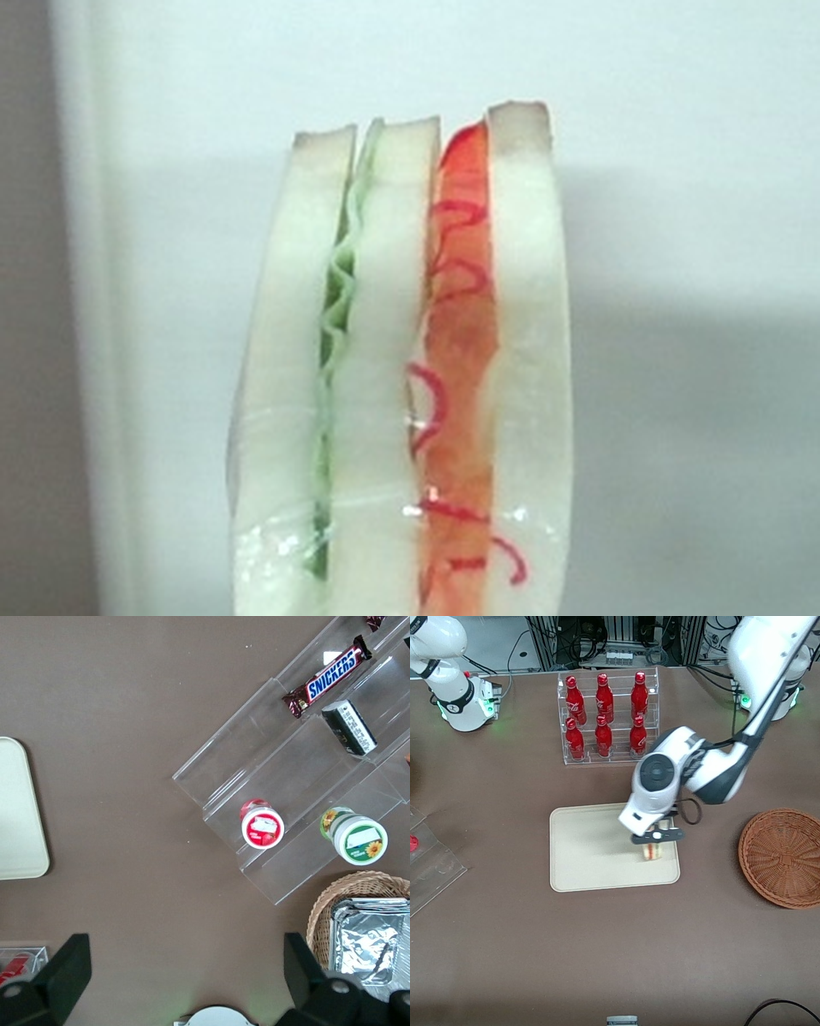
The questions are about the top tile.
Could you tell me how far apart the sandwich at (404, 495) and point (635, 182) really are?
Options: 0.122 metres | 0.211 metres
0.122 metres
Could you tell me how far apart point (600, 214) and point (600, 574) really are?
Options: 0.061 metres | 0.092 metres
0.092 metres
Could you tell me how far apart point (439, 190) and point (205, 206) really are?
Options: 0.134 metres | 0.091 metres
0.091 metres
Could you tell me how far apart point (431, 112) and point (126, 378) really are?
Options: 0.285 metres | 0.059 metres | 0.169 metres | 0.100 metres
0.100 metres
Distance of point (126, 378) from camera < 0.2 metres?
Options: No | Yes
No
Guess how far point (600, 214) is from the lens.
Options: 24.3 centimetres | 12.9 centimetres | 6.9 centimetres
24.3 centimetres
